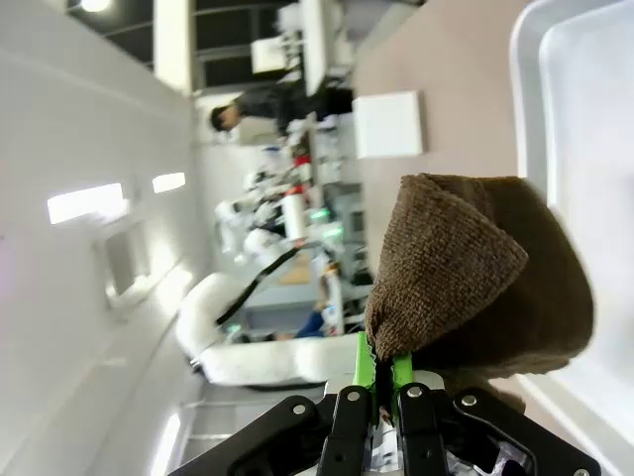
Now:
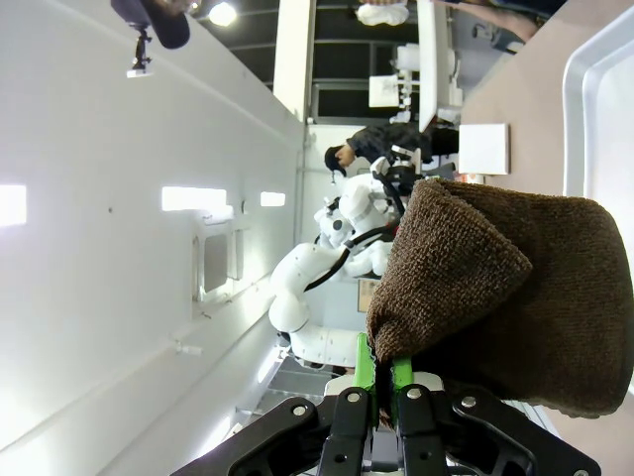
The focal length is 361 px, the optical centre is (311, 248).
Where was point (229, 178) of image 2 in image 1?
[119, 171]
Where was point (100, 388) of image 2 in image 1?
[38, 429]
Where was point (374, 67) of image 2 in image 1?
[257, 32]
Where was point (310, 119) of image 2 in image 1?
[197, 92]
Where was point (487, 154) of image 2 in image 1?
[395, 131]
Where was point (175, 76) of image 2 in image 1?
[47, 77]
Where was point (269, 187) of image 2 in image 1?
[164, 171]
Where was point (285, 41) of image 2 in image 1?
[164, 16]
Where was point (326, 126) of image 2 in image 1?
[214, 95]
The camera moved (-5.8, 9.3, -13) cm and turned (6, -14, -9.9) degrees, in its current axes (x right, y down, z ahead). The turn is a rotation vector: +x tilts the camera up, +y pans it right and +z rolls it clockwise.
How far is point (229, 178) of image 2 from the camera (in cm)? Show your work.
In image 1: (119, 171)
Lens distortion: too large to triangulate
Depth by eye: about 350.2 cm
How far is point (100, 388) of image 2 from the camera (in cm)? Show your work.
In image 1: (38, 429)
Lens distortion: too large to triangulate
Depth by eye: about 181.8 cm
